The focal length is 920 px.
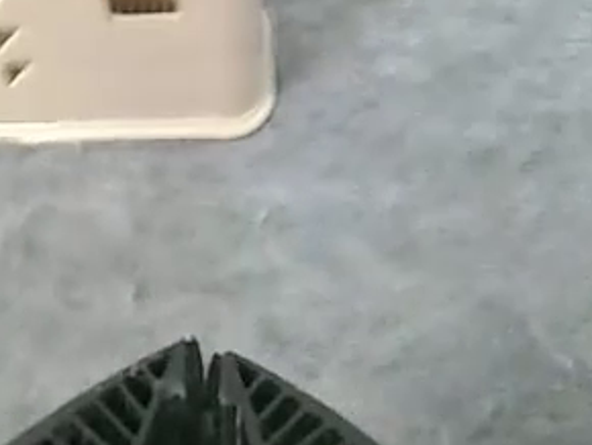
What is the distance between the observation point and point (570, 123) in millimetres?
313

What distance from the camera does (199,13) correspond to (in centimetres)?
28.2

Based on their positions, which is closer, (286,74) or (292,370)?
(292,370)

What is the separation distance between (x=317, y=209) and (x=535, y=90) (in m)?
0.090

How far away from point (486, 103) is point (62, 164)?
148 millimetres

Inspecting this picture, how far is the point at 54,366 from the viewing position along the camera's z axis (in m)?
0.272

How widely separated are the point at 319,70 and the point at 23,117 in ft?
0.350

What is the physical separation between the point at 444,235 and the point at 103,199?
0.112 metres

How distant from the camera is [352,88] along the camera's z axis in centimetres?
32.7

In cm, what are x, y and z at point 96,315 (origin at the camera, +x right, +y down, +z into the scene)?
(-6.1, 2.8, 28.0)

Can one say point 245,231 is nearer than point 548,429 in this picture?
No

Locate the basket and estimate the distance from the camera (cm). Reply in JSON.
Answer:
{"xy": [9, 5], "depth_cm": 27.7}

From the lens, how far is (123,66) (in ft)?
0.986

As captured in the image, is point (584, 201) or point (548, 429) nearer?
point (548, 429)

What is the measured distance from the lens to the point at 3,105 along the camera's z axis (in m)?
0.315

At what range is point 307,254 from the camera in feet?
0.949

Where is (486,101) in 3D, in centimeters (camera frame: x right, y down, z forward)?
(6.6, -4.2, 32.0)

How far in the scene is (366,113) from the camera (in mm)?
320
